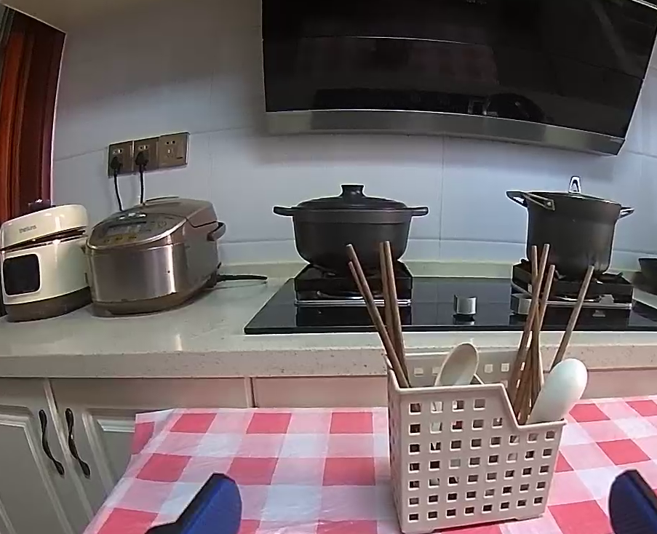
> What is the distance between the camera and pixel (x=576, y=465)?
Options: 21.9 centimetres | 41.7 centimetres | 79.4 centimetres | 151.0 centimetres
41.7 centimetres
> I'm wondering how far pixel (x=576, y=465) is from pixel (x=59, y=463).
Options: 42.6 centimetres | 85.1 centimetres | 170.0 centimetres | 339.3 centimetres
85.1 centimetres
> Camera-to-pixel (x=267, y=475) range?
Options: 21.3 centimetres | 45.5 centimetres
45.5 centimetres
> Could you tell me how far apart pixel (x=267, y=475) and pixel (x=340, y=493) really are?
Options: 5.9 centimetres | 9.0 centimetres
9.0 centimetres
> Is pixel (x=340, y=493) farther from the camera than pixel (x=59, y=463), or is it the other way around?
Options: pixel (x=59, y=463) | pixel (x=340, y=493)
pixel (x=59, y=463)
